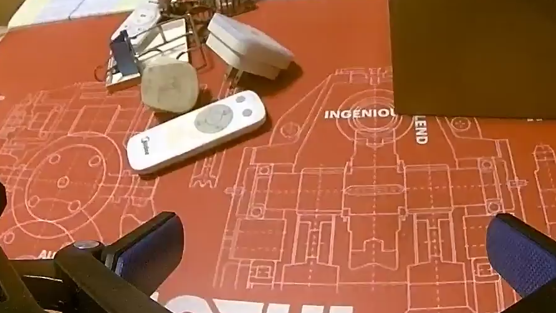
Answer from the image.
To drag the cardboard box at pixel <535, 1> toward the middle of the image, which side of it do you hold, left or right?
Answer: left
If the white remote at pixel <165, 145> were pushed a little toward the left edge of the frame, would it get farther from the centre?
Answer: yes
